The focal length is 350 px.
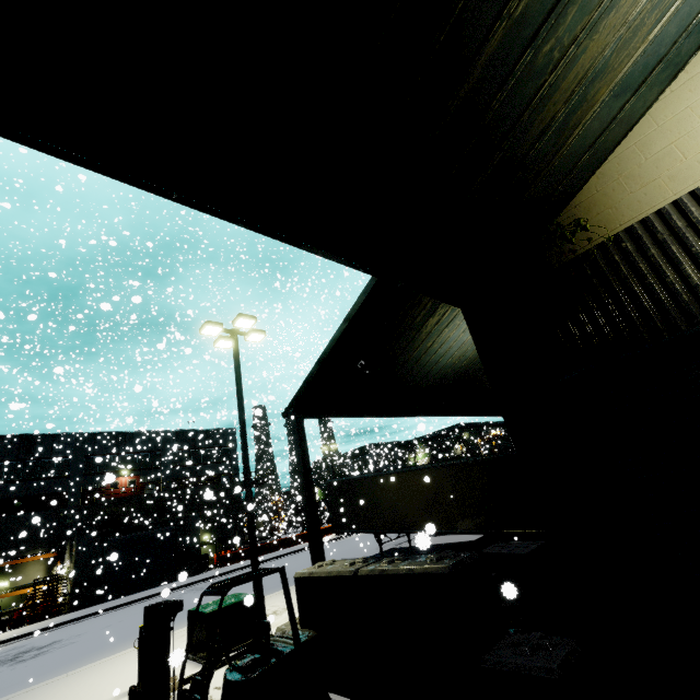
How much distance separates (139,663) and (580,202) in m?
12.7

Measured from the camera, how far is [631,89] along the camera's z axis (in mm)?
4133

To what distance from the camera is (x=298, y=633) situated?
17.8 ft

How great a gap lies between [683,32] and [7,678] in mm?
23562

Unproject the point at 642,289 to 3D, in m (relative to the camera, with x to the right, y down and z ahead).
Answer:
(3.64, -0.75, 4.35)

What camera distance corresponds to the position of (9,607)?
27953 millimetres

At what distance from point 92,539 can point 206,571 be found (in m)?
9.57

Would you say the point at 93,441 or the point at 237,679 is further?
the point at 93,441

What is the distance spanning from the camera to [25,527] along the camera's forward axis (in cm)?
3033

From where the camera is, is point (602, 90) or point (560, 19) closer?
point (560, 19)

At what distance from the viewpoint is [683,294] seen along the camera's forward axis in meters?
4.07

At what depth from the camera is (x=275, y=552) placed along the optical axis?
33969mm

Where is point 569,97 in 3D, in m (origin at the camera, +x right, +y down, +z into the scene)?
(2.39, -2.75, 3.82)

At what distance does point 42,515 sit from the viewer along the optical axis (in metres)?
31.3

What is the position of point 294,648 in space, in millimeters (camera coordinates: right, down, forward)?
(-839, 4527, 5316)

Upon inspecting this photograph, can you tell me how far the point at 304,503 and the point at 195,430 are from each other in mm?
39165

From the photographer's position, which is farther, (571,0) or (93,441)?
(93,441)

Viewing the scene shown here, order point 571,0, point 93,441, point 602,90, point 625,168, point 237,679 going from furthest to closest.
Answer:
point 93,441 > point 237,679 > point 625,168 > point 602,90 > point 571,0

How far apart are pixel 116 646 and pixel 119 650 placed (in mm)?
853

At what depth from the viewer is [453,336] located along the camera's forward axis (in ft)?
35.1

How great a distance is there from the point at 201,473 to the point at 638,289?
149 ft

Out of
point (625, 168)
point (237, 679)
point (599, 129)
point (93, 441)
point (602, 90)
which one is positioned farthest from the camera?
point (93, 441)

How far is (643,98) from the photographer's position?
433 centimetres
